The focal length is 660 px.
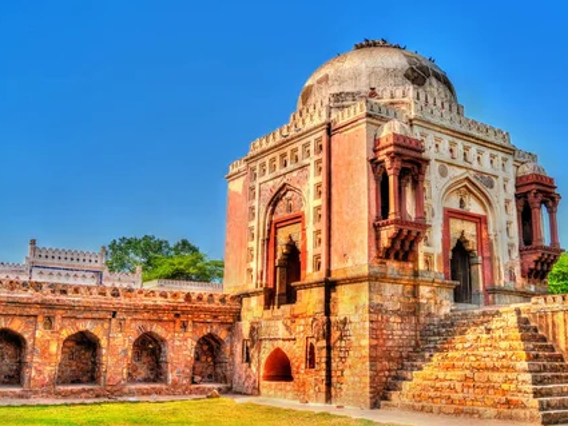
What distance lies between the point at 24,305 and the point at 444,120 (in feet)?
46.0

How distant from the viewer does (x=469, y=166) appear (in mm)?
21211

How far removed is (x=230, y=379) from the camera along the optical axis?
900 inches

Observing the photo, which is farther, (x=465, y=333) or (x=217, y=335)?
(x=217, y=335)

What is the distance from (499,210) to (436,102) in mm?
4140

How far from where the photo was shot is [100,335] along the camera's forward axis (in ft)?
68.9

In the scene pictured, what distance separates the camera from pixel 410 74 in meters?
22.7

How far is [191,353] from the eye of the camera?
877 inches

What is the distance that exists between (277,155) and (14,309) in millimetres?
9505

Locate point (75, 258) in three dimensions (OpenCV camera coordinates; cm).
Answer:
(-1041, 227, 3389)

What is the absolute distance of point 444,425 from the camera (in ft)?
42.0

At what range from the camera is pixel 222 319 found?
75.7ft

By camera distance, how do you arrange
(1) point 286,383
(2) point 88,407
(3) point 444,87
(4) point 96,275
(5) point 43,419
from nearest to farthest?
(5) point 43,419 → (2) point 88,407 → (1) point 286,383 → (3) point 444,87 → (4) point 96,275

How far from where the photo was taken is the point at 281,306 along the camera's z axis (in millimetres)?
21298

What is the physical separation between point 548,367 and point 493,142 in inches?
378

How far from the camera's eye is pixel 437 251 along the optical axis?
63.9 feet

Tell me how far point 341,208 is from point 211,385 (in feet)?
25.3

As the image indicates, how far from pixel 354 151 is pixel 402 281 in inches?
157

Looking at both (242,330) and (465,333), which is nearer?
(465,333)

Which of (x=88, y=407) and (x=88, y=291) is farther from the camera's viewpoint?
(x=88, y=291)

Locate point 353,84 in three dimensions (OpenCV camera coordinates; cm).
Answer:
(241, -444, 2278)

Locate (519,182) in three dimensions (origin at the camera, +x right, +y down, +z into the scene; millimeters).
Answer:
(8067, -1054, 22307)

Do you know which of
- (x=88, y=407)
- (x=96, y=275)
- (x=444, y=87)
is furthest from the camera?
(x=96, y=275)
